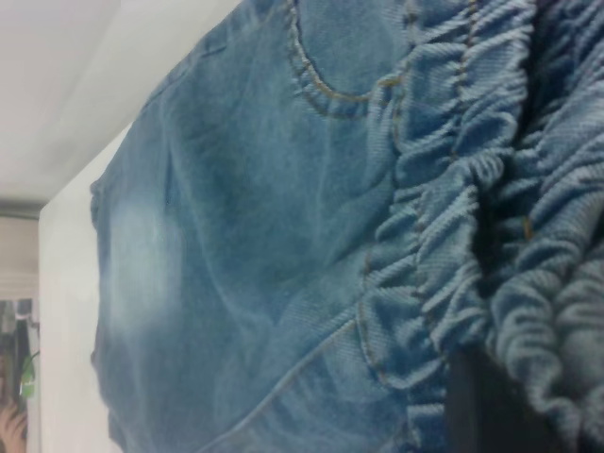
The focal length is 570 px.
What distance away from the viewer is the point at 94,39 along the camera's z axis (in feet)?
1.582

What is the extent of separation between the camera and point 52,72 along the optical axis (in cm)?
53.5

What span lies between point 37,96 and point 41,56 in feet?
0.291

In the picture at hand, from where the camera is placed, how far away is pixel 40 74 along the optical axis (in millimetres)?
538

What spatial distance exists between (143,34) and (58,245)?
1.357ft

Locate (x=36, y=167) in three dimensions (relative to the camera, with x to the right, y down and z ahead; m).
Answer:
(-0.354, -0.088, 0.787)

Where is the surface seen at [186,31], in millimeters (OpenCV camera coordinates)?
(-89, -162, 465)

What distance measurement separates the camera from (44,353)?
836 mm

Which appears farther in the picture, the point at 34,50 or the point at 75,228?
the point at 75,228

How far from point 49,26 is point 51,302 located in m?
0.464

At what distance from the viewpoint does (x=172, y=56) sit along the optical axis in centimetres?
50.4

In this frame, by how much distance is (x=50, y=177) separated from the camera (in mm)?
836

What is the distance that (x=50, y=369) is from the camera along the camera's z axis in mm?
800

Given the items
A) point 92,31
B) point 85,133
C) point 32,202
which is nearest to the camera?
point 92,31

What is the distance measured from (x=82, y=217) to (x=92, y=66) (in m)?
0.222

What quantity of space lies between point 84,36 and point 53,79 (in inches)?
3.69

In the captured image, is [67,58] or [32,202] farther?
[32,202]

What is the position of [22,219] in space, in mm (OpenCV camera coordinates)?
(-470, -22, 992)

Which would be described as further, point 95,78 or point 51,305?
point 51,305

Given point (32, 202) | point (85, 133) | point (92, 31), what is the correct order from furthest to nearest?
1. point (32, 202)
2. point (85, 133)
3. point (92, 31)

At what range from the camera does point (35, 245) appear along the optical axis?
988 mm

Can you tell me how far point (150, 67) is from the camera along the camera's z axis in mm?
529

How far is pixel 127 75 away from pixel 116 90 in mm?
37
